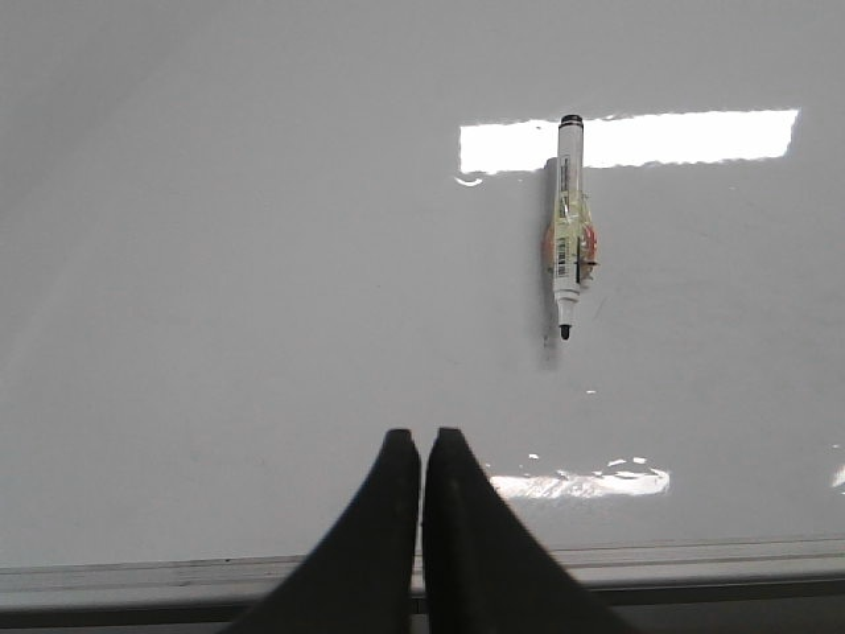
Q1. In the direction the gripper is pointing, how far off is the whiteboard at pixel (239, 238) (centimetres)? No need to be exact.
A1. That'd be 28 cm.

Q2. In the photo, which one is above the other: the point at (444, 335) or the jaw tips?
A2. In the photo, the point at (444, 335) is above the jaw tips.

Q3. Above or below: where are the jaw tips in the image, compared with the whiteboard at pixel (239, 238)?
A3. In the image, the jaw tips are below the whiteboard at pixel (239, 238).

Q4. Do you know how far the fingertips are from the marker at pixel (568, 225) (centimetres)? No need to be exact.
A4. 27 cm.

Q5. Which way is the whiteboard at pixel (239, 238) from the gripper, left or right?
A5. Left, as far as I can tell.

